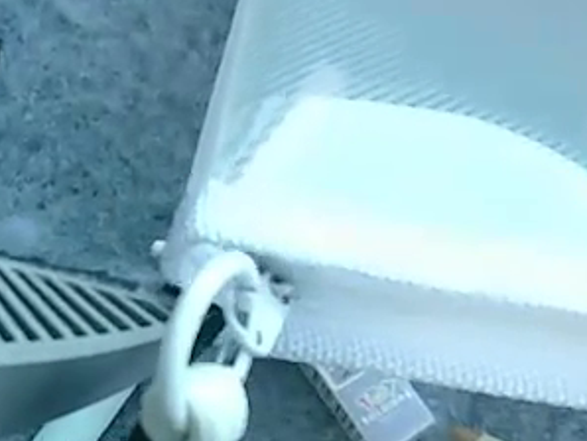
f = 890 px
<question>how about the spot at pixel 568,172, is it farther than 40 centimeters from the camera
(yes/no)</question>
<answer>No.</answer>
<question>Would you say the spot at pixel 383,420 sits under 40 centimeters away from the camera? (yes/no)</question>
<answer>Yes.</answer>
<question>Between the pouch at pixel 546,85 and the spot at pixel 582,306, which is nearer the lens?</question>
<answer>The spot at pixel 582,306 is in front.</answer>
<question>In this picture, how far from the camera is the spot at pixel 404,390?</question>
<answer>It's about 0.199 meters away.</answer>
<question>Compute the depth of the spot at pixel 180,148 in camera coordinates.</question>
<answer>Close to 0.238 meters.</answer>
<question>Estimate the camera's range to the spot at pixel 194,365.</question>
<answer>Approximately 0.114 meters.</answer>
